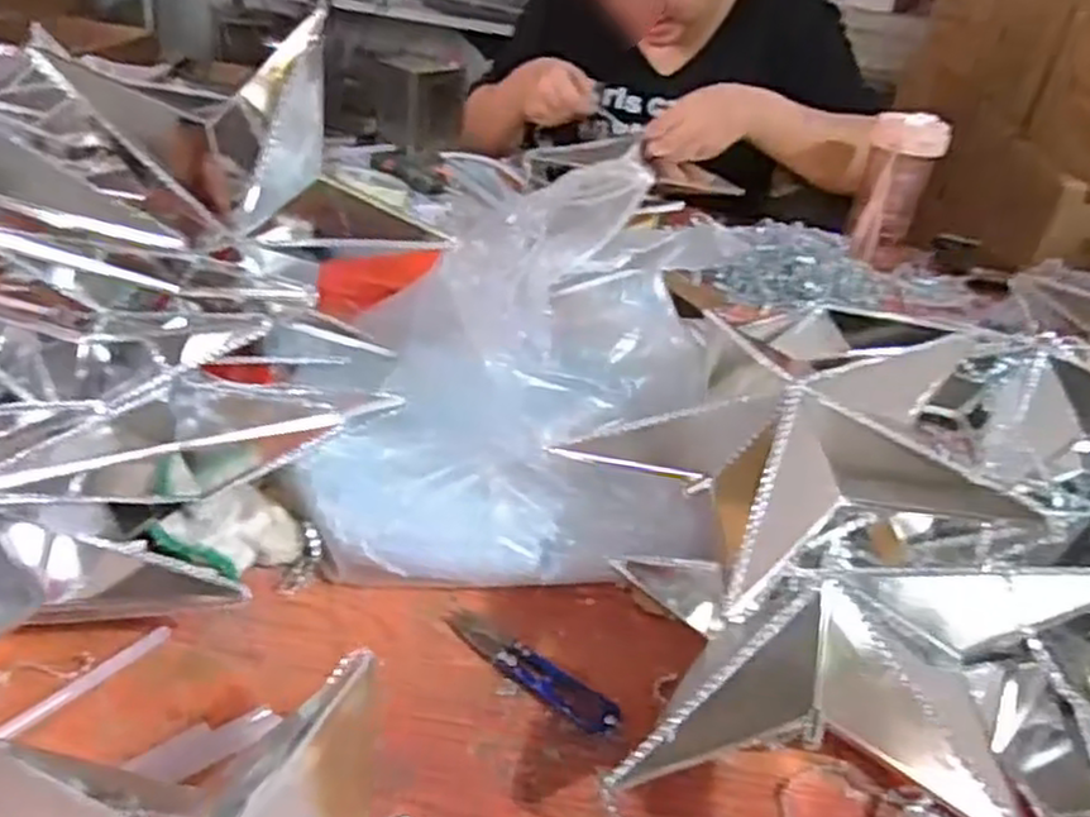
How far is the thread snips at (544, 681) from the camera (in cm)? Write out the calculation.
Edge pixels: (447, 617), (618, 730)
True size ≈ 11.6 cm
Size in the image = √((618 − 447)² + (730 − 617)²) = 205 px
Focal length ≈ 900 px
Distance from the camera = focal length × true size / size in the image = 900 × 11.6 / 205 = 50.9 cm
